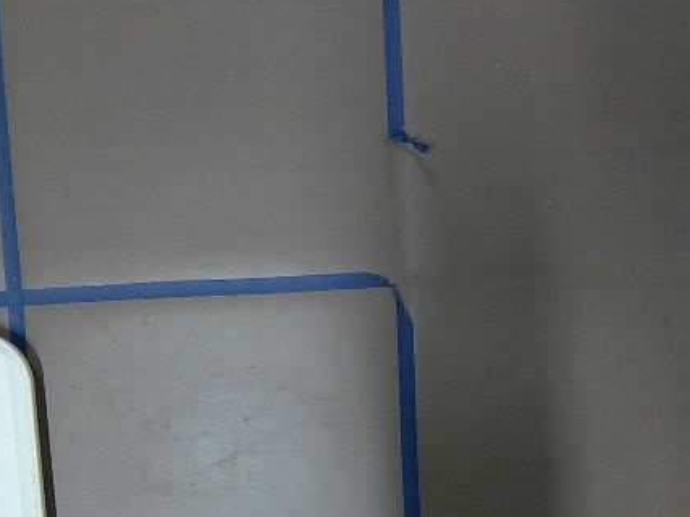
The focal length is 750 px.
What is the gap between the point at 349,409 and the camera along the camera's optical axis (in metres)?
0.464

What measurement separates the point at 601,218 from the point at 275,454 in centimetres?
24.9

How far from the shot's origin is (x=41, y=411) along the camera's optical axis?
18.49 inches

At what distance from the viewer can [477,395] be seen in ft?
1.513

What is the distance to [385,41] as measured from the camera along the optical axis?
457 millimetres

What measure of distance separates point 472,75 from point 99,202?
239 mm

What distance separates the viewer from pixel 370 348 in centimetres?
46.2

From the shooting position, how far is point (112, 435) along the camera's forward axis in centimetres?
46.9

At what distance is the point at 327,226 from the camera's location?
46.1 centimetres

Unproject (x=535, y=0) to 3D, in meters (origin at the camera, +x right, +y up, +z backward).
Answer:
(0.113, 0.153, -0.453)

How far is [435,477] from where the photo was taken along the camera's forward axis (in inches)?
18.25

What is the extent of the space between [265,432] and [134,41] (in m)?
0.251

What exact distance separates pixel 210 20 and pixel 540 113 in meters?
0.205

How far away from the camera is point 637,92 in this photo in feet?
1.487

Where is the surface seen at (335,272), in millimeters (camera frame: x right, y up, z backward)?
(-6, -9, -462)

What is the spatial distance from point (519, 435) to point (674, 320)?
11.8cm

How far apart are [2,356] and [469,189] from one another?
0.306 m

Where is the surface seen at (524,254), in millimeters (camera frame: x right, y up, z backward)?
(110, 2, -458)
